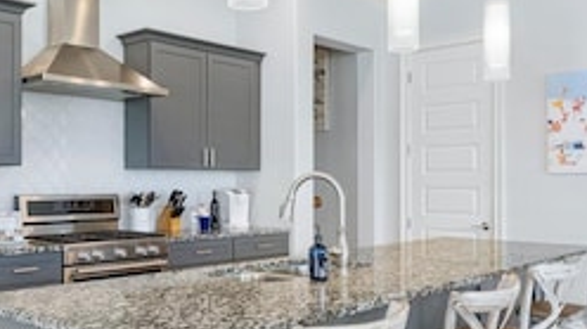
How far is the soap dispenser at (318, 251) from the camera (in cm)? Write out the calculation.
Edges: (316, 227), (316, 282)
Real size ~ 20.3 cm
Size in pixels = 282 - 227 = 55 px
Focal length ~ 680 px
Distance from the camera = focal length * real size / size in pixels = 680 * 20.3 / 55 = 251.0 cm
